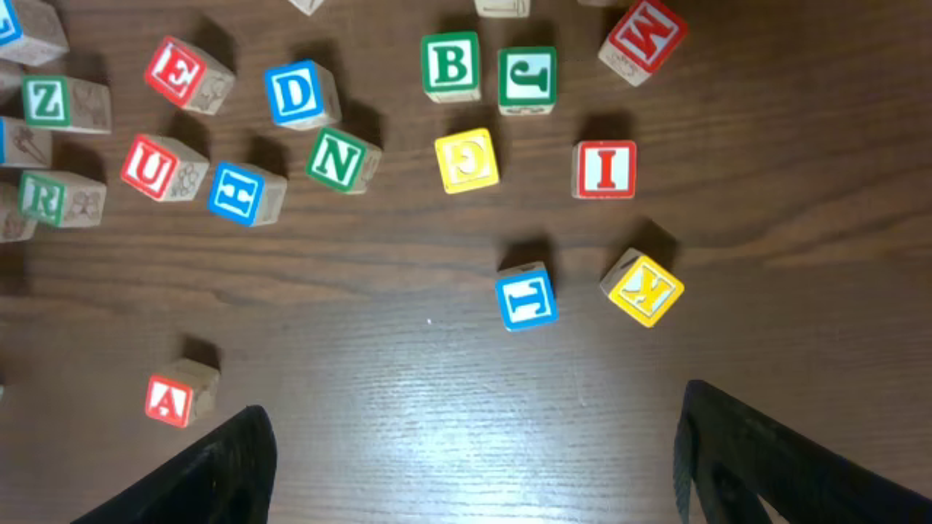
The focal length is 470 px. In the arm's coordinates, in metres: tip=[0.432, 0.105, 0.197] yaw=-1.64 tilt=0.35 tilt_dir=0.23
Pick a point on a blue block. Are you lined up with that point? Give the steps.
Blue block: at (522, 290)
Spot straight below the gripper: (496, 292)
Error right in the picture ≈ 0.014 m
Error up in the picture ≈ 0.001 m
Picture right, in the arm's axes = (cos(yaw), sin(yaw)) = (cos(-1.64), sin(-1.64)) = (-0.069, -0.998)
Picture up, in the arm's axes = (-sin(yaw), cos(yaw)) = (0.998, -0.069)
Move = error right * picture right + error up * picture up = 0.014 * (-0.069, -0.998) + 0.001 * (0.998, -0.069) = (0.000, -0.014) m
Goal = tip + move = (0.432, 0.105) + (0.000, -0.014) = (0.432, 0.091) m
Length of the move = sqrt(0.000^2 + (-0.014)^2) = 0.014 m
Lined up (within 0.02 m)? 0.014 < 0.02, so yes
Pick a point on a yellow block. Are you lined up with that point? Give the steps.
Yellow block: at (463, 150)
Spot straight below the gripper: (496, 292)
Error right in the picture ≈ -0.018 m
Error up in the picture ≈ 0.078 m
Picture right, in the arm's axes = (cos(yaw), sin(yaw)) = (cos(-1.64), sin(-1.64)) = (-0.069, -0.998)
Picture up, in the arm's axes = (-sin(yaw), cos(yaw)) = (0.998, -0.069)
Move = error right * picture right + error up * picture up = -0.018 * (-0.069, -0.998) + 0.078 * (0.998, -0.069) = (0.079, 0.013) m
Goal = tip + move = (0.432, 0.105) + (0.079, 0.013) = (0.511, 0.118) m
Length of the move = sqrt(0.079^2 + 0.013^2) = 0.080 m
Lined up (within 0.02 m)? 0.080 >= 0.02, so no
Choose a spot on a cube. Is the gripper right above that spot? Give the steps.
Cube: at (642, 288)
Spot straight below the gripper: (496, 292)
Error right in the picture ≈ 0.080 m
Error up in the picture ≈ 0.004 m
Picture right, in the arm's axes = (cos(yaw), sin(yaw)) = (cos(-1.64), sin(-1.64)) = (-0.069, -0.998)
Picture up, in the arm's axes = (-sin(yaw), cos(yaw)) = (0.998, -0.069)
Move = error right * picture right + error up * picture up = 0.080 * (-0.069, -0.998) + 0.004 * (0.998, -0.069) = (-0.002, -0.080) m
Goal = tip + move = (0.432, 0.105) + (-0.002, -0.080) = (0.430, 0.025) m
Length of the move = sqrt((-0.002)^2 + (-0.080)^2) = 0.080 m
Lined up (within 0.02 m)? 0.080 >= 0.02, so no
